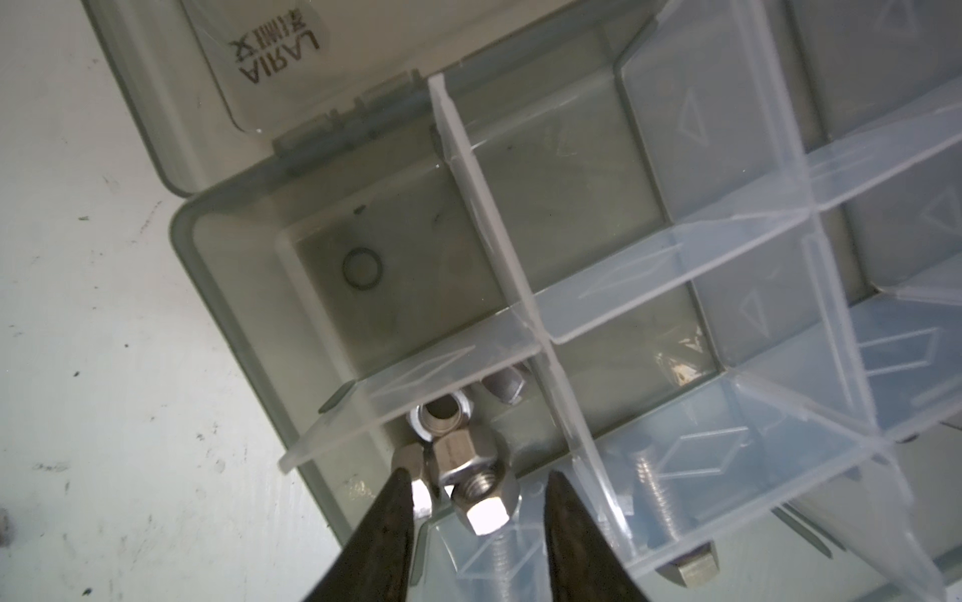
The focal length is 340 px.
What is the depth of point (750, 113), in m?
0.09
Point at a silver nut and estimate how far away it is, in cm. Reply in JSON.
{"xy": [486, 496], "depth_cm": 12.0}
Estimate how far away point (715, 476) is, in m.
0.10
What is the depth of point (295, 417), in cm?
9.4
